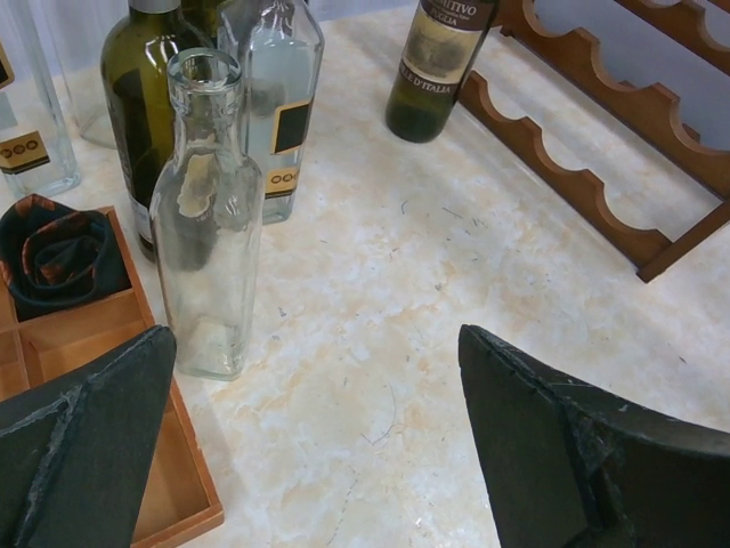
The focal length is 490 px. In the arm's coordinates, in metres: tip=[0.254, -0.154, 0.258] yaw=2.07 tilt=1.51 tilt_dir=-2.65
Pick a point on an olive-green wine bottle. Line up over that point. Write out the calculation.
Olive-green wine bottle: pixel (453, 22)
Going straight down, the gripper lands at: (270, 509)
Gap right in the image ≈ 0.143 m
Gap up in the image ≈ 0.397 m
Image right, in the arm's axes = (cos(yaw), sin(yaw)) = (cos(2.07), sin(2.07)) = (-0.479, 0.878)
Image up, in the arm's axes = (-sin(yaw), cos(yaw)) = (-0.878, -0.479)
Move = gap right · image right + gap up · image up = 0.143 · (-0.479, 0.878) + 0.397 · (-0.878, -0.479) = (-0.417, -0.065) m
Goal = tip + move = (0.254, -0.154) + (-0.417, -0.065) = (-0.163, -0.219) m
Distance to move = √((-0.417)² + (-0.065)²) = 0.422 m
Already lined up (within 0.02 m)? 0.422 ≥ 0.02, so no
